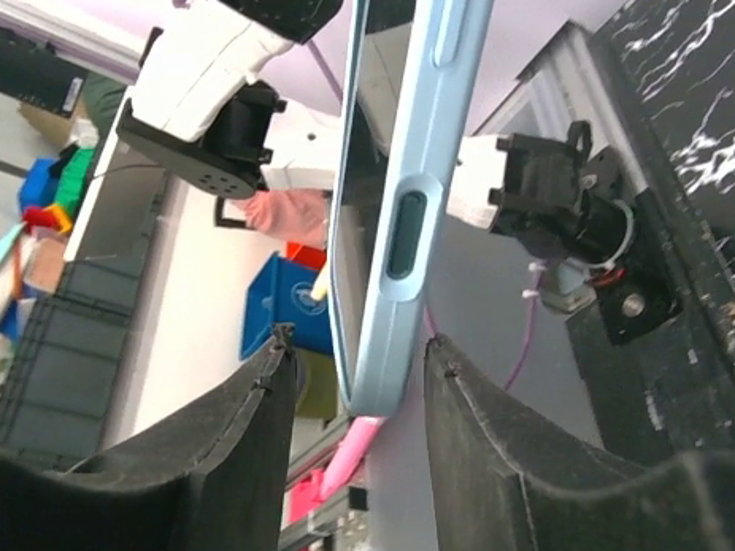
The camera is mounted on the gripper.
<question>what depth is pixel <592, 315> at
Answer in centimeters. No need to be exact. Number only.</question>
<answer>57</answer>
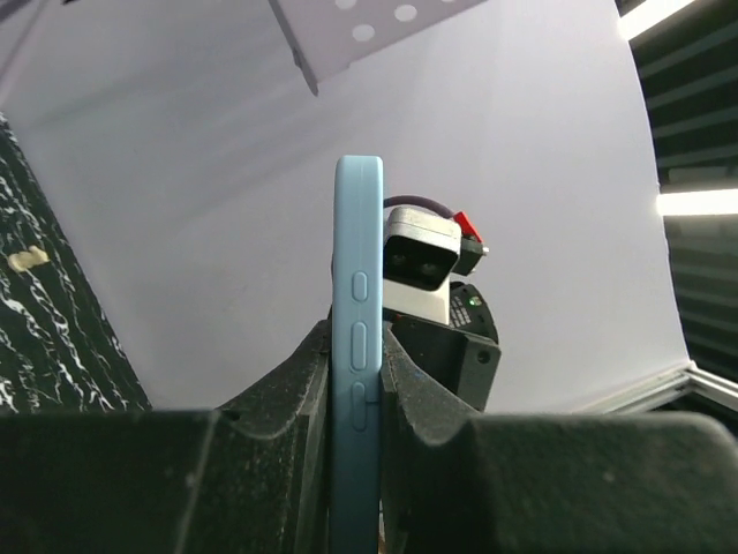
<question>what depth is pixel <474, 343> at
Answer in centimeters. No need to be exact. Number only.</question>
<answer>25</answer>
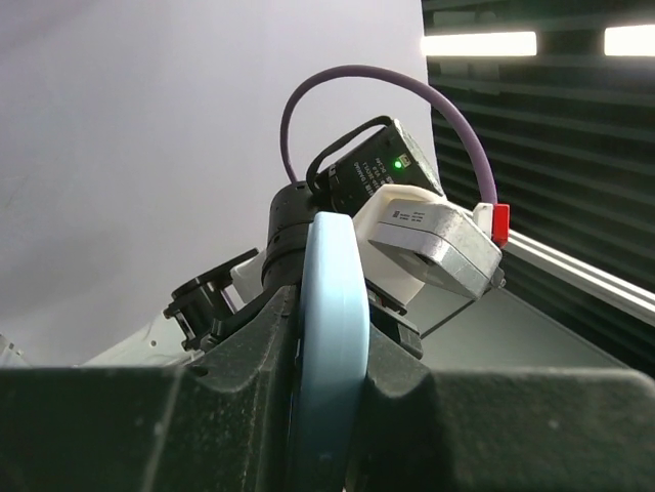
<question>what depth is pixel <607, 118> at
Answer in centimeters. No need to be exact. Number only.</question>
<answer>174</answer>
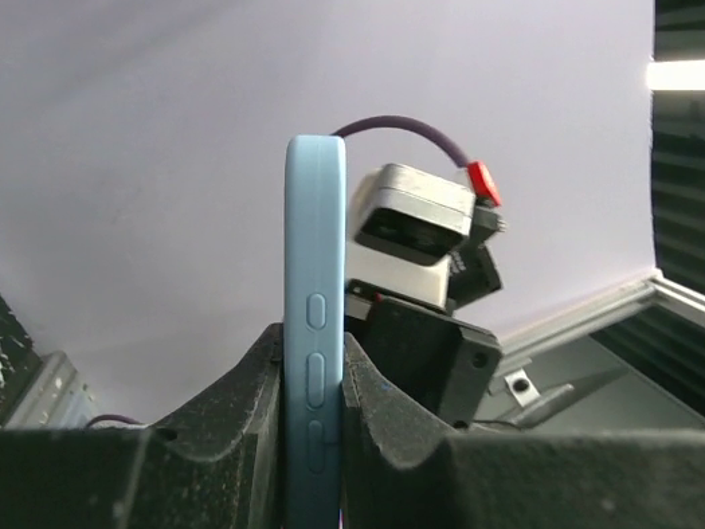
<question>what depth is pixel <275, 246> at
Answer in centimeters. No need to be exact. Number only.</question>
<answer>75</answer>
